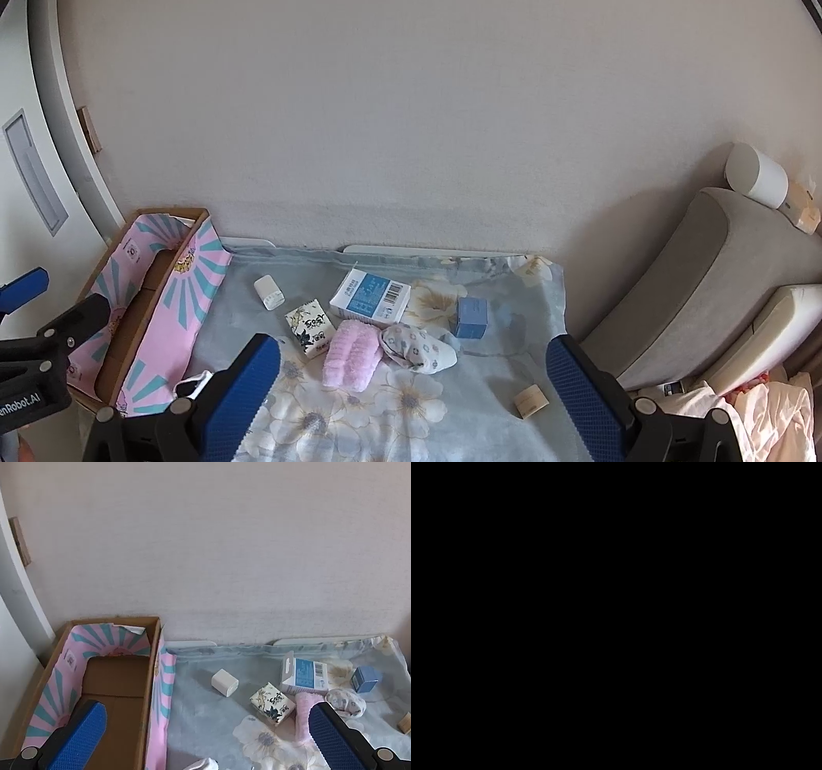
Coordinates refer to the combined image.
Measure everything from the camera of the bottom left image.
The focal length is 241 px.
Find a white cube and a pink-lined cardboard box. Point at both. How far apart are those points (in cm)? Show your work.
White cube: at (224, 683), depth ~ 41.5 cm
Pink-lined cardboard box: at (115, 708), depth ~ 39.9 cm
Offset in the image plane ~ 20.1 cm
Depth offset = 41.5 - 39.9 = 1.6 cm
Total distance = sqrt(offset in the image plane**2 + depth offset**2) = sqrt(20.1**2 + 1.6**2) = 20.2 cm
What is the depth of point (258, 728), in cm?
37.2
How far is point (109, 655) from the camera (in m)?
0.483
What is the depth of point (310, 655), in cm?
48.3
